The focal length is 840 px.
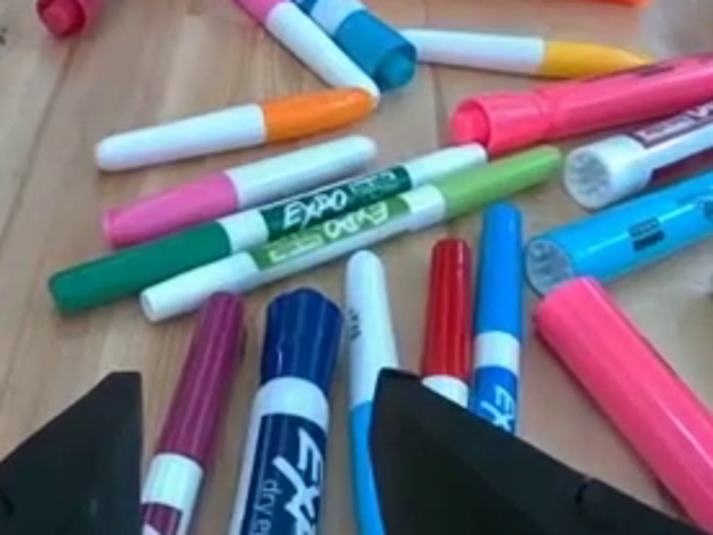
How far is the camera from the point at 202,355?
191mm

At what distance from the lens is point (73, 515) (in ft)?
0.21

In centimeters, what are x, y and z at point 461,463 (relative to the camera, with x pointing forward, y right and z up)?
(8.3, 0.9, -1.9)

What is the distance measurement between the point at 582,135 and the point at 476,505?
0.22 meters

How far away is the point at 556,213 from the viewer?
0.26 meters

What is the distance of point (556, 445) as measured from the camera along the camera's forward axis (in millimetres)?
207

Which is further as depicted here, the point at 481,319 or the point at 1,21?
the point at 1,21

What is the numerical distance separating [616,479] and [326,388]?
70mm

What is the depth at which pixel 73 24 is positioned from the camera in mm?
267

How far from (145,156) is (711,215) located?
6.23 inches

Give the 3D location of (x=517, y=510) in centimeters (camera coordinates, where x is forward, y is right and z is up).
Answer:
(7.4, 1.3, -2.0)

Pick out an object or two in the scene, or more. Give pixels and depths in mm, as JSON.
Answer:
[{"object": "dark blue EXPO pen", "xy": [282, 489], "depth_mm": 165}, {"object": "green-capped white pen", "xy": [321, 210], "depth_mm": 226}]

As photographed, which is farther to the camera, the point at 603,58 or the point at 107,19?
the point at 603,58

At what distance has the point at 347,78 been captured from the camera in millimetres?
272

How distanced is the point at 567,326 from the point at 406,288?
0.04 m

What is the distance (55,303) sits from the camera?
0.650 feet

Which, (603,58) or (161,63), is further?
(603,58)

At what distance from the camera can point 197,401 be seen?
18.2 centimetres
